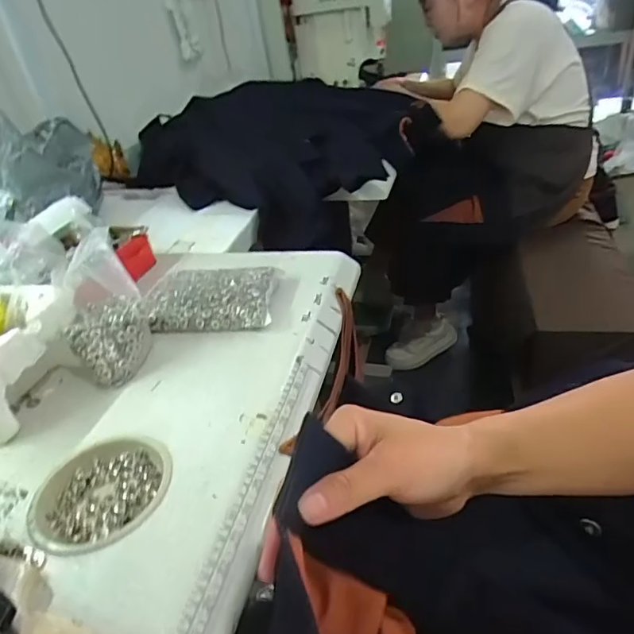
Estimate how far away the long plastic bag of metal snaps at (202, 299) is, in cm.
65.3
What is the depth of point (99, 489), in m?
0.438
